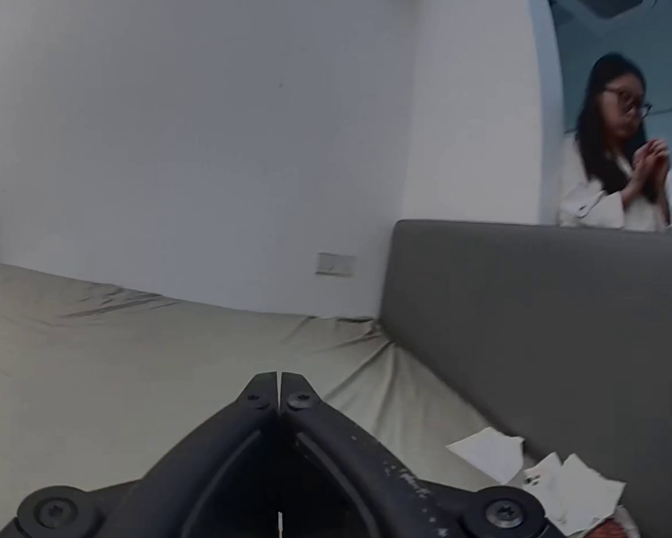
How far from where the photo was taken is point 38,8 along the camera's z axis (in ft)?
2.741

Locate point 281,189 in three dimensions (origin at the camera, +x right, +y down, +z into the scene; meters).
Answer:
(-0.236, -0.351, 1.383)

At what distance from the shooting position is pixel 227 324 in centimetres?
117.7

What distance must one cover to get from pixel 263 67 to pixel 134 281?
1163mm

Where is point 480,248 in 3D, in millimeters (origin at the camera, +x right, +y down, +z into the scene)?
(417, -50, 883)

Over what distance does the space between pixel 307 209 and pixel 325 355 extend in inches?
26.14

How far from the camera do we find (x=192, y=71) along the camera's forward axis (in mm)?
1186

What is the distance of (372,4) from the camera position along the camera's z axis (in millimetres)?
1342

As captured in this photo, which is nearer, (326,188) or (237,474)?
(237,474)

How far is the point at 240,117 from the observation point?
50.55 inches

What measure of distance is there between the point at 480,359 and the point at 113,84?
180.8cm

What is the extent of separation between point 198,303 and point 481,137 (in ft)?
4.316

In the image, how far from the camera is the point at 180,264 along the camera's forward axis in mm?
1321

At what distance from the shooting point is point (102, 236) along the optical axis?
120.4cm

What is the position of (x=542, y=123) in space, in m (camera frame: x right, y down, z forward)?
(0.583, -0.371, 0.725)

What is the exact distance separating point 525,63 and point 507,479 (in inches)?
41.98

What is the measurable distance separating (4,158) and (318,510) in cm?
197.4

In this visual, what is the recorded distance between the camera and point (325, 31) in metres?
1.309

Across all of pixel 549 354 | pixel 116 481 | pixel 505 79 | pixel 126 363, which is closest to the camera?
pixel 116 481

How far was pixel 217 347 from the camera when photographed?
0.964 metres

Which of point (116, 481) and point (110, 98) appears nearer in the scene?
point (116, 481)

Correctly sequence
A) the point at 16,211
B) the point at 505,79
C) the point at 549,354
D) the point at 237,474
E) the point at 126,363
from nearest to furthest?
the point at 237,474
the point at 549,354
the point at 126,363
the point at 505,79
the point at 16,211

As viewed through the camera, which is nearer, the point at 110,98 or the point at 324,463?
the point at 324,463
